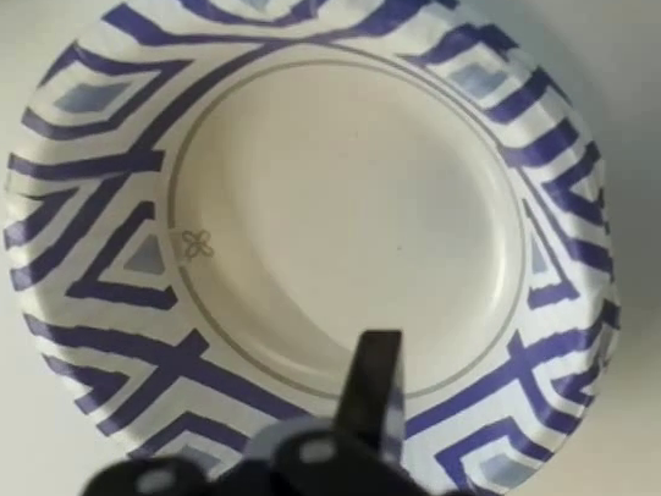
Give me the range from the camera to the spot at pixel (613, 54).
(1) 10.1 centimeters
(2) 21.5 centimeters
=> 2
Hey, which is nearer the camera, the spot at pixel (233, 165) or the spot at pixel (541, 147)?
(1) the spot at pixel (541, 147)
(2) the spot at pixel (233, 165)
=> 1
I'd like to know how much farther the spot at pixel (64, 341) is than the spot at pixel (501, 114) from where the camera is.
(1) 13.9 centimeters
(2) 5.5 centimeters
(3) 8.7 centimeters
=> 2
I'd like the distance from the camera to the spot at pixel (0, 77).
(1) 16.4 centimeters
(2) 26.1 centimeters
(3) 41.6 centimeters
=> 2
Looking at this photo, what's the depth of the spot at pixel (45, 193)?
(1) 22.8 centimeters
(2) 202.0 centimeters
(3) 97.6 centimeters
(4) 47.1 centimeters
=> 1
